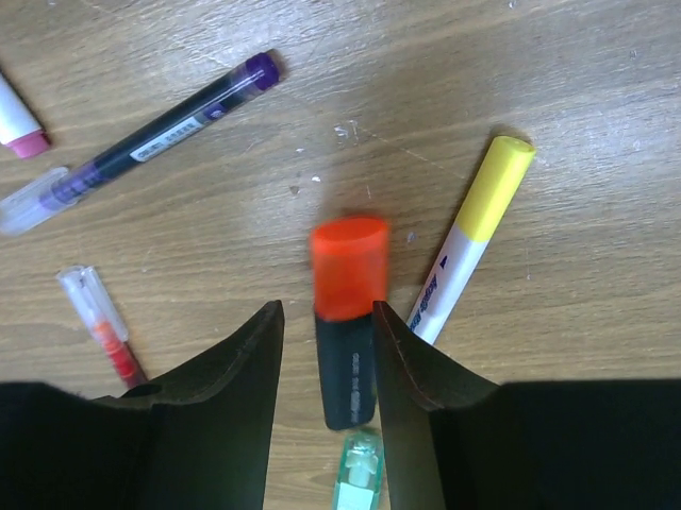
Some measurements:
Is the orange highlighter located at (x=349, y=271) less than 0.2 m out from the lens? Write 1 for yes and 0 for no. 1
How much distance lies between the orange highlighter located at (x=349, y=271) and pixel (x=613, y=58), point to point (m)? Around 0.093 m.
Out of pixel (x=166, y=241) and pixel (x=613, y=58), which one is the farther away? Pixel (x=166, y=241) is the more distant one.
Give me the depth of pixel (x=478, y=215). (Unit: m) Depth: 0.127 m.
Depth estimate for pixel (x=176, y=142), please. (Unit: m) I'd estimate 0.140 m.
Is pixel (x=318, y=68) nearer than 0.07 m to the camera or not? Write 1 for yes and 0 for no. 0
